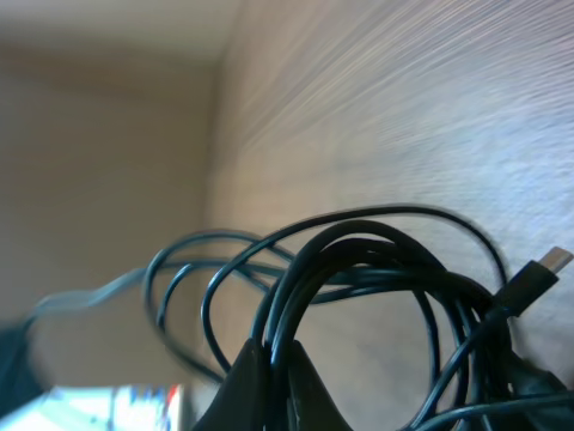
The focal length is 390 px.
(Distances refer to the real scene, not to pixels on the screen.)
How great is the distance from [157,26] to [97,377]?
0.75 meters

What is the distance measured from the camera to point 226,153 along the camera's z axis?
73.5cm

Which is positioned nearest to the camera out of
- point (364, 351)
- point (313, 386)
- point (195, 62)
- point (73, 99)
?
point (313, 386)

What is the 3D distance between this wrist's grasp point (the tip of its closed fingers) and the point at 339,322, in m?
0.21

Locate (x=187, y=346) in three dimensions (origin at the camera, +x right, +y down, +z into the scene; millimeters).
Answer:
(-235, 307, 903)

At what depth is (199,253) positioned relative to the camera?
0.90m

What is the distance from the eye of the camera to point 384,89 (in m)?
0.26

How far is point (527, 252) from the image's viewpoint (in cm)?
16.0

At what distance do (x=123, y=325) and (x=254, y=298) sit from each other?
489mm

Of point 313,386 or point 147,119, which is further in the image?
point 147,119

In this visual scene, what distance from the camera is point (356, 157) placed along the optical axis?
289 millimetres

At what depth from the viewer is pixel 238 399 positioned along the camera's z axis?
0.06m

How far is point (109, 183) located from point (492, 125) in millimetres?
821

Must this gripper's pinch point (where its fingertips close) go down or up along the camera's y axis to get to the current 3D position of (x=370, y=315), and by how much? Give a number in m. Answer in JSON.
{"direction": "down", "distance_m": 0.032}

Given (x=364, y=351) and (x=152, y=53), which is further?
(x=152, y=53)

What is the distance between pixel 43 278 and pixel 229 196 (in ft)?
1.48

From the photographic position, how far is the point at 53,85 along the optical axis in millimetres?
801

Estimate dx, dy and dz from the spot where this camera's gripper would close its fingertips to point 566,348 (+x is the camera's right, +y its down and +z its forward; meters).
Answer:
(0.105, 0.014, 0.048)

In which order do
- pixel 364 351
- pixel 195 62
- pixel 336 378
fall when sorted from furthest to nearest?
pixel 195 62
pixel 336 378
pixel 364 351

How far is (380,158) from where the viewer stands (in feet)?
0.86

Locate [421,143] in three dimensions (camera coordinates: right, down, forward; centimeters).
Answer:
(7.7, -4.1, 22.4)

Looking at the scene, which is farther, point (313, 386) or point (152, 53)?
point (152, 53)

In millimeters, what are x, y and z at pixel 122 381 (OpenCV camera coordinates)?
(-366, 368, 849)

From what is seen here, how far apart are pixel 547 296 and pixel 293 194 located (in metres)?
0.27

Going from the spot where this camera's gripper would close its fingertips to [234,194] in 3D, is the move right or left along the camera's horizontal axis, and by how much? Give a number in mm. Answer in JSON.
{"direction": "left", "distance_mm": 84}

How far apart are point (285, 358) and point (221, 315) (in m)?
0.63

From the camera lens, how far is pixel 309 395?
6.5 centimetres
